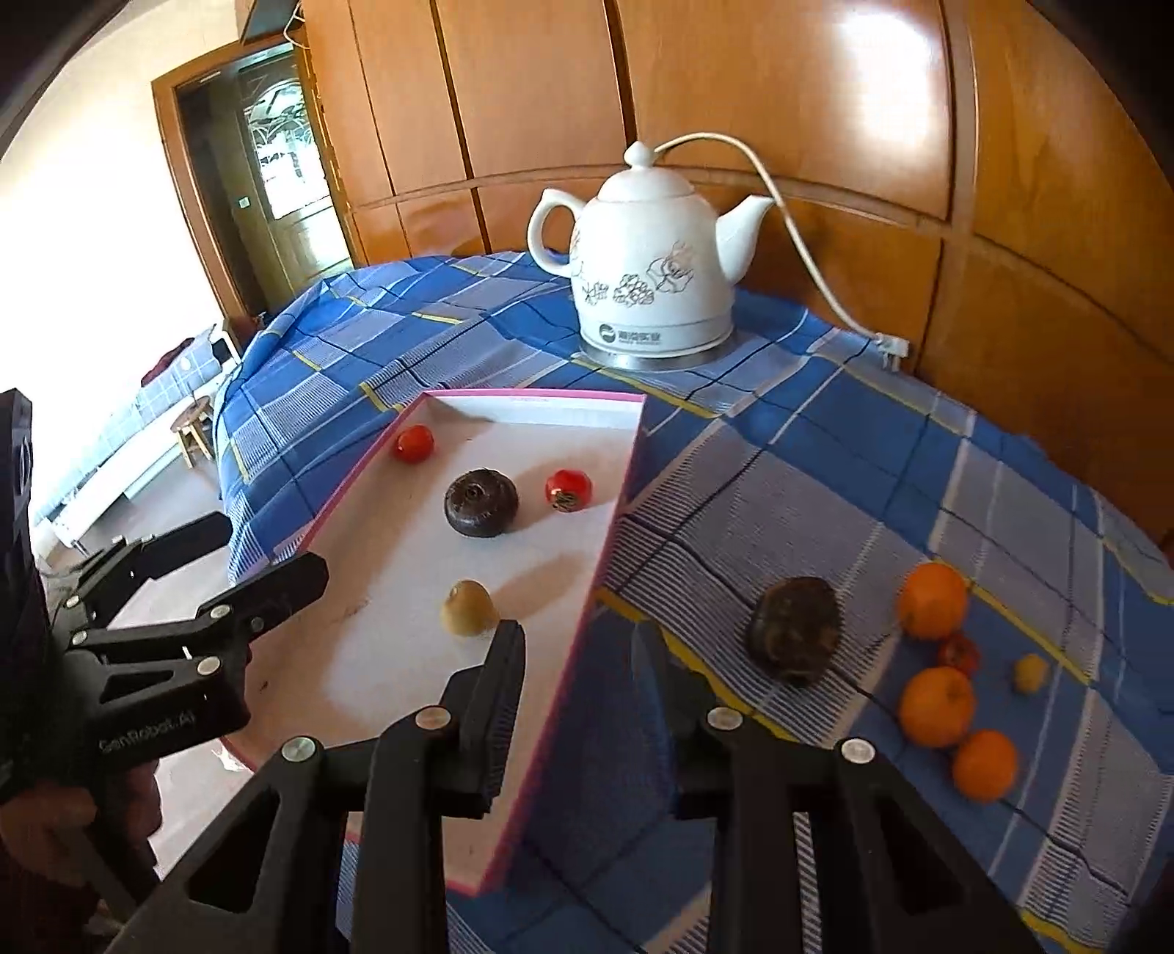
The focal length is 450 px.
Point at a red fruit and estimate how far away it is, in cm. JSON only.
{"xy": [569, 488], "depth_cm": 25.8}
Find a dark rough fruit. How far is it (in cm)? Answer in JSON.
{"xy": [792, 634], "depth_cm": 17.7}
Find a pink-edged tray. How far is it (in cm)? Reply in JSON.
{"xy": [368, 654], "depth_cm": 22.2}
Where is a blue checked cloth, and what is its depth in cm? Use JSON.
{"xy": [784, 459], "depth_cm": 28.0}
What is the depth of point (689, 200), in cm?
29.5
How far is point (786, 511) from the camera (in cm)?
25.2
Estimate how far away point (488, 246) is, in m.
0.757
